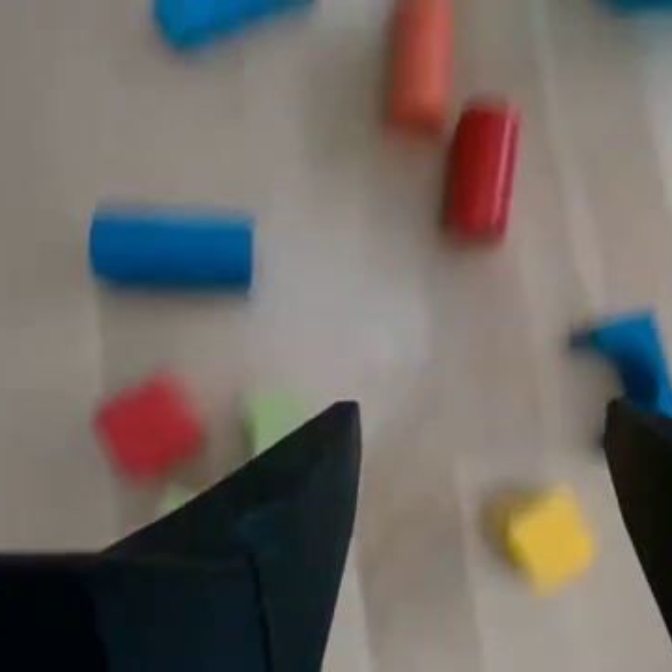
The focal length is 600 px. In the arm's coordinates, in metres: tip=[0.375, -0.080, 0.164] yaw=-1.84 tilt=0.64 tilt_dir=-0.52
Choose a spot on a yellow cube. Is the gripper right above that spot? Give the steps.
Yellow cube: at (546, 532)
Spot straight below the gripper: (380, 471)
Error right in the picture ≈ 0.066 m
Error up in the picture ≈ -0.025 m
Picture right, in the arm's axes = (cos(yaw), sin(yaw)) = (cos(-1.84), sin(-1.84)) = (-0.266, -0.964)
Picture up, in the arm's axes = (-sin(yaw), cos(yaw)) = (0.964, -0.266)
Move = error right × picture right + error up × picture up = 0.066 × (-0.266, -0.964) + (-0.025) × (0.964, -0.266) = (-0.042, -0.057) m
New position = tip + move = (0.375, -0.080) + (-0.042, -0.057) = (0.333, -0.137) m
Length of the move = √((-0.042)² + (-0.057)²) = 0.071 m
Lined up (within 0.02 m)? 0.071 ≥ 0.02, so no
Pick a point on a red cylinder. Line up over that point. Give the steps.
Red cylinder: at (478, 168)
Spot straight below the gripper: (380, 471)
Error right in the picture ≈ 0.039 m
Error up in the picture ≈ 0.134 m
Picture right, in the arm's axes = (cos(yaw), sin(yaw)) = (cos(-1.84), sin(-1.84)) = (-0.266, -0.964)
Picture up, in the arm's axes = (-sin(yaw), cos(yaw)) = (0.964, -0.266)
Move = error right × picture right + error up × picture up = 0.039 × (-0.266, -0.964) + 0.134 × (0.964, -0.266) = (0.119, -0.073) m
New position = tip + move = (0.375, -0.080) + (0.119, -0.073) = (0.494, -0.153) m
Length of the move = √(0.119² + (-0.073)²) = 0.140 m
Lined up to begin with (within 0.02 m)? 0.140 ≥ 0.02, so no
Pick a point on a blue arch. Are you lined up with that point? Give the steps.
Blue arch: at (631, 355)
Spot straight below the gripper: (380, 471)
Error right in the picture ≈ 0.111 m
Error up in the picture ≈ 0.051 m
Picture right, in the arm's axes = (cos(yaw), sin(yaw)) = (cos(-1.84), sin(-1.84)) = (-0.266, -0.964)
Picture up, in the arm's axes = (-sin(yaw), cos(yaw)) = (0.964, -0.266)
Move = error right × picture right + error up × picture up = 0.111 × (-0.266, -0.964) + 0.051 × (0.964, -0.266) = (0.020, -0.121) m
New position = tip + move = (0.375, -0.080) + (0.020, -0.121) = (0.395, -0.201) m
Length of the move = √(0.020² + (-0.121)²) = 0.123 m
Lined up (within 0.02 m)? 0.123 ≥ 0.02, so no
